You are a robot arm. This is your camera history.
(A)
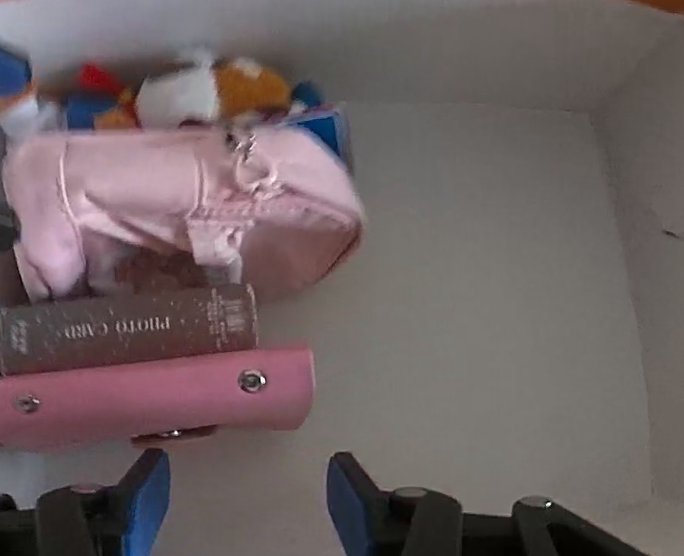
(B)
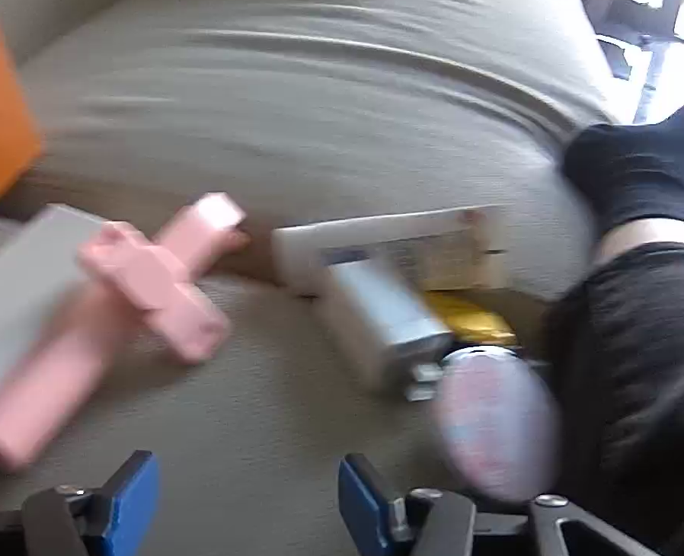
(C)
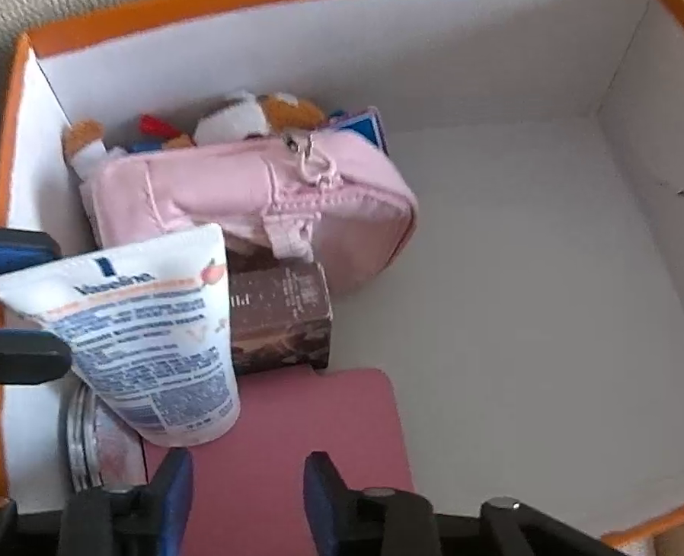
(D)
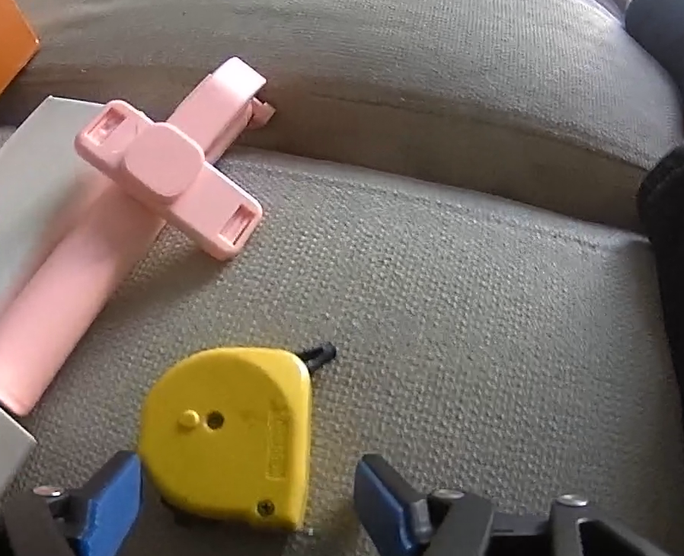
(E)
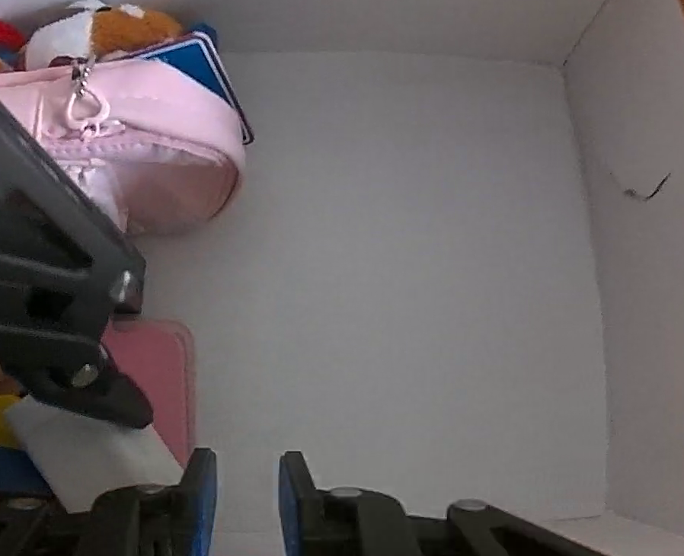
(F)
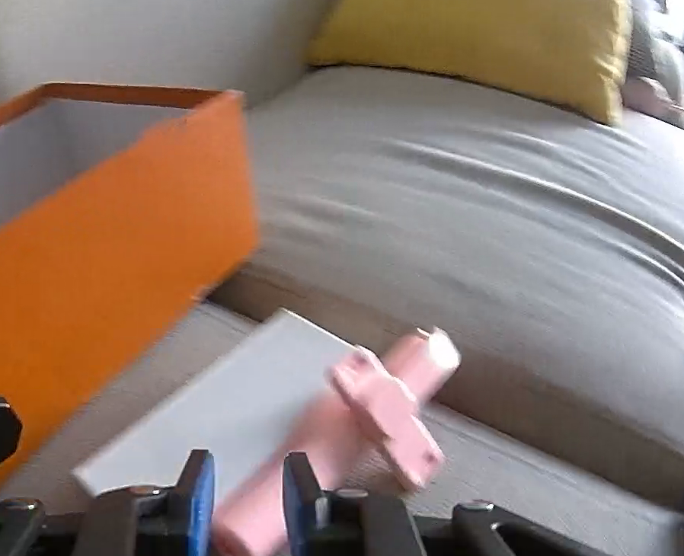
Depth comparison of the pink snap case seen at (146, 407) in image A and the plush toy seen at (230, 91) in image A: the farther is the plush toy.
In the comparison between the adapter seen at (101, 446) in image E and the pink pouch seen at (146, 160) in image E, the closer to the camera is the adapter.
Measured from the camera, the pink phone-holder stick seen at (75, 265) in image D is 17.4 cm away.
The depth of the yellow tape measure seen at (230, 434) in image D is 11.9 cm.
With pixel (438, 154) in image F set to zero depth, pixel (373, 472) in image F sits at -24.9 cm.
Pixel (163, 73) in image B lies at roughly 39.3 cm from the camera.
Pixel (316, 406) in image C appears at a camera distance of 23.4 cm.
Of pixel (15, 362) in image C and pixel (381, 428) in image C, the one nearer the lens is pixel (15, 362) in image C.
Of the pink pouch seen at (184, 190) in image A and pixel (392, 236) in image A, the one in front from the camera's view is the pink pouch seen at (184, 190) in image A.
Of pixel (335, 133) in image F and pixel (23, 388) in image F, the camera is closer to pixel (23, 388) in image F.
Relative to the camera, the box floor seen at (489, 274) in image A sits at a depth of 24.1 cm.
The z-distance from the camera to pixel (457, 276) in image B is 27.2 cm.
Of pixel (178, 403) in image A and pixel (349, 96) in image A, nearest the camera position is pixel (178, 403) in image A.
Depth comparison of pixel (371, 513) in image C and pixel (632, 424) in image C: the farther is pixel (632, 424) in image C.
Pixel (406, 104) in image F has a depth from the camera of 62.0 cm.
